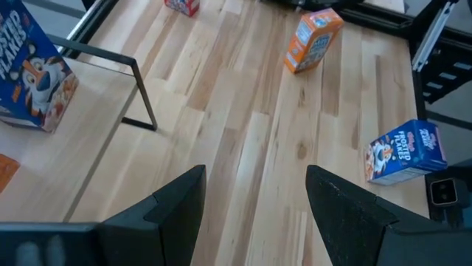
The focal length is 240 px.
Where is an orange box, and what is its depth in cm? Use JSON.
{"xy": [321, 23], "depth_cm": 42.8}
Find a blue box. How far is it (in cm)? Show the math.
Position in the image: (405, 154)
Endpoints: (365, 162), (439, 141)
Apparent size = √((439 − 365)² + (162 − 141)²) = 77 px
Physical size ≈ 12.4 cm
Distance = focal length × physical size ÷ apparent size = 240 × 12.4 ÷ 77 = 38.6 cm
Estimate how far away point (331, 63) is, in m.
0.562
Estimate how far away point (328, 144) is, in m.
0.469
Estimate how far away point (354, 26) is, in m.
0.630
